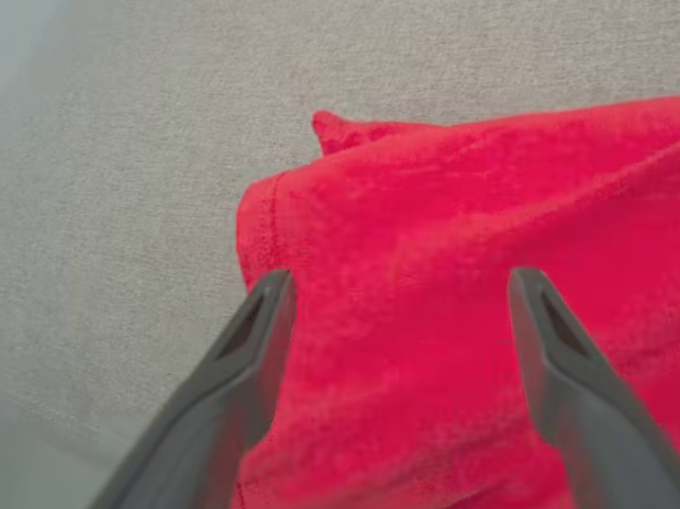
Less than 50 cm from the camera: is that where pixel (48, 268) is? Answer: Yes
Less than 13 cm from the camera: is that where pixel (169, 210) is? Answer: No
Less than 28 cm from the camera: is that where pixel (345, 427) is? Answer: Yes
